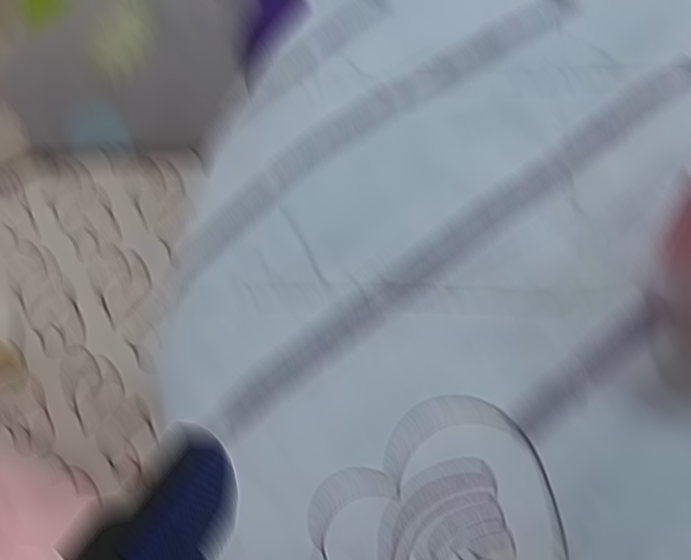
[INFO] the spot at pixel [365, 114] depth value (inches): 10.1
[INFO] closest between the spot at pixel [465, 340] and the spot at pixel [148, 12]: spot at pixel [465, 340]
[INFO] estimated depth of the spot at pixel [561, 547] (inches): 6.1
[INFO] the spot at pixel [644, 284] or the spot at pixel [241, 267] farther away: spot at pixel [241, 267]
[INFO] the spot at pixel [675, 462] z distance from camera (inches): 6.1
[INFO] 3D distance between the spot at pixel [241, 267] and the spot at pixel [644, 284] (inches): 5.4
